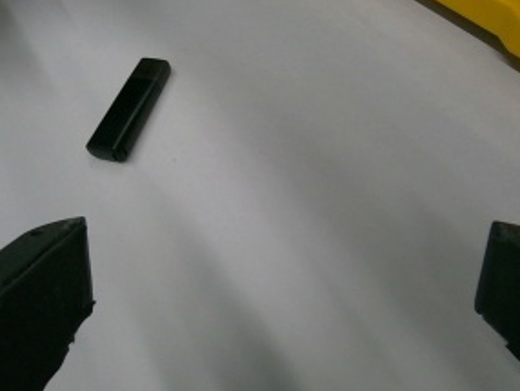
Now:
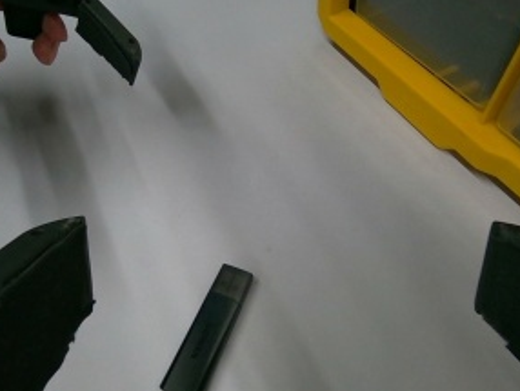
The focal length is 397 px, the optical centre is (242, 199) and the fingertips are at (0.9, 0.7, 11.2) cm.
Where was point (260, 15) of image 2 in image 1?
out of view
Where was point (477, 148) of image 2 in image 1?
out of view
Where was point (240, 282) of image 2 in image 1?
[157, 69]
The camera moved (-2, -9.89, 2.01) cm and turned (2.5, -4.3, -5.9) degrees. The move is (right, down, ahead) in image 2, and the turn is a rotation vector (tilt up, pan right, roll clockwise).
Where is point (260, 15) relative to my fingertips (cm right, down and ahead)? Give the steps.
Same point in image 1: out of view, so can't triangulate
Depth by eye ≈ 31.4 cm
Right of the camera = (x - centre x) * depth / focal length = (260 - 242) * 31.4 / 397 = 1.4 cm
Down from the camera = (y - centre y) * depth / focal length = (15 - 199) * 31.4 / 397 = -14.6 cm
Offset = (right, down, depth) - fingertips = (1.4, -14.6, 31.4) - (0.9, 0.7, 11.2) = (0.5, -15.3, 20.2) cm
Between the fingers? no
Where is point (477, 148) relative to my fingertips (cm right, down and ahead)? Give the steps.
Same point in image 1: out of view, so can't triangulate
Depth by eye ≈ 19.5 cm
Right of the camera = (x - centre x) * depth / focal length = (477 - 242) * 19.5 / 397 = 11.5 cm
Down from the camera = (y - centre y) * depth / focal length = (148 - 199) * 19.5 / 397 = -2.5 cm
Offset = (right, down, depth) - fingertips = (11.5, -2.5, 19.5) - (0.9, 0.7, 11.2) = (10.6, -3.2, 8.3) cm
Between the fingers? no
